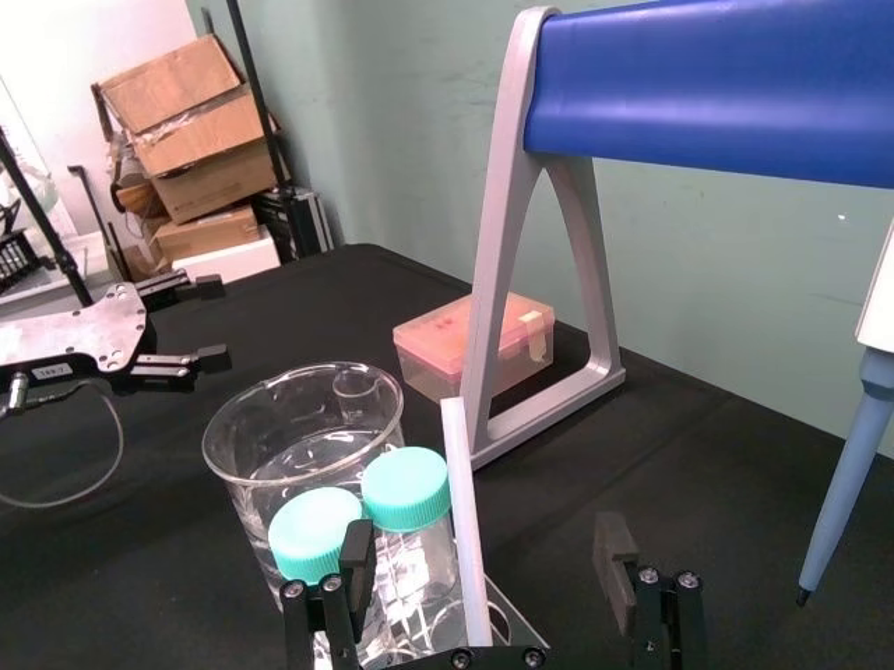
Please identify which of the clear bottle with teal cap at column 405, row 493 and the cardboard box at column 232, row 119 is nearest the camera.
clear bottle with teal cap
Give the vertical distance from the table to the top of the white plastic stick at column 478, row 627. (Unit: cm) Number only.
17.2
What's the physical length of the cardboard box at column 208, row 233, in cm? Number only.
31.3
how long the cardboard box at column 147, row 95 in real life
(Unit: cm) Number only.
36.0
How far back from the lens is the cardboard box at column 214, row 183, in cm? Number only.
173.7
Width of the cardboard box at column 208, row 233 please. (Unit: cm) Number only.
10.3
